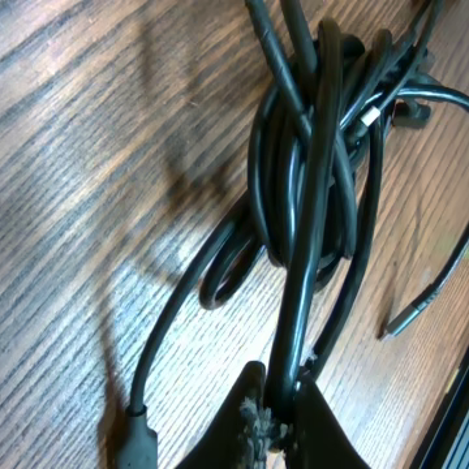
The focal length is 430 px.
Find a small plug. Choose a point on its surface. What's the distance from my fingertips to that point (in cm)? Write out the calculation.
Where the fingertips would meet: pixel (278, 385), depth ≈ 9.5 cm
Small plug: pixel (132, 448), depth ≈ 14.3 cm
Ahead = object depth − fingertip depth = 14.3 − 9.5 = 4.8 cm
Right of the fingertips ≈ -5.0 cm
Down from the fingertips ≈ 3.9 cm
Distance = √(ahead² + right² + down²) = √(4.8² + (-5.0)² + 3.9²) = 8.0 cm
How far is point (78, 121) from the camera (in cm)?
11.6
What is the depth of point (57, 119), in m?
0.11
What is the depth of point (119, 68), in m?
0.12
